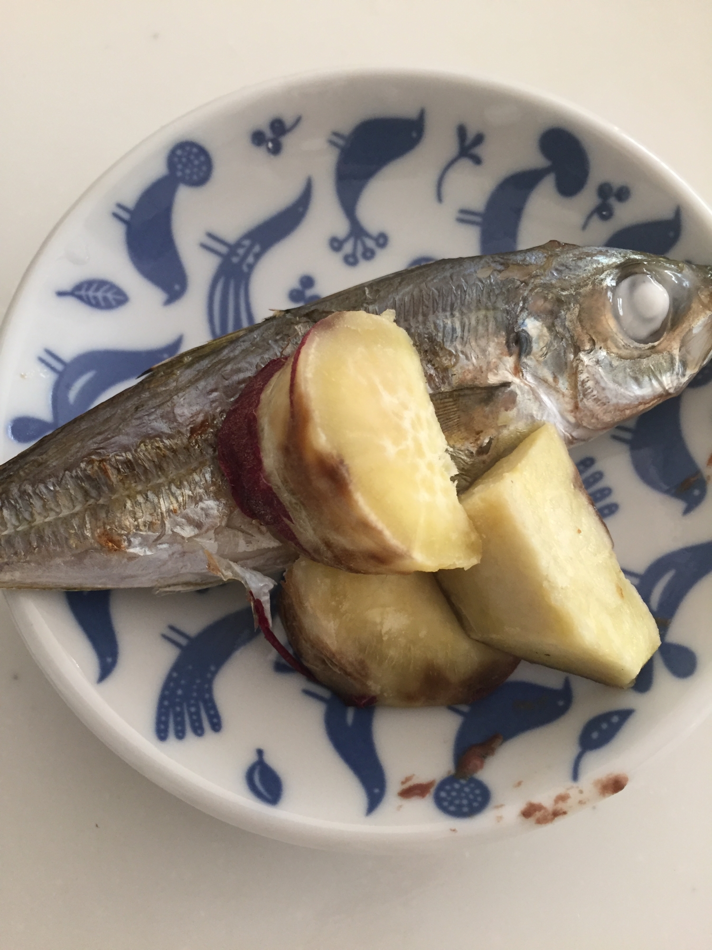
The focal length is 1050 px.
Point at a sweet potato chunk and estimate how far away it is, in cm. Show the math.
Pixel: (351, 454)
Edge pixels: (298, 349), (416, 570)
Size in pixels = √((416 − 298)² + (570 − 349)²) = 251 px
True size ≈ 4.5 cm
Distance from the camera = focal length × true size / size in pixels = 1050 × 4.5 / 251 = 18.8 cm
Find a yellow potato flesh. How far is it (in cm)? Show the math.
Pixel: (549, 570)
Edge pixels: (498, 461), (603, 682)
Size in pixels = √((603 − 498)² + (682 − 461)²) = 245 px
True size ≈ 4.7 cm
Distance from the camera = focal length × true size / size in pixels = 1050 × 4.7 / 245 = 20.1 cm
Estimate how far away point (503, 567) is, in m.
0.20
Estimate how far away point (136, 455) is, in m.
0.21
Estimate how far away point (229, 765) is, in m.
0.21
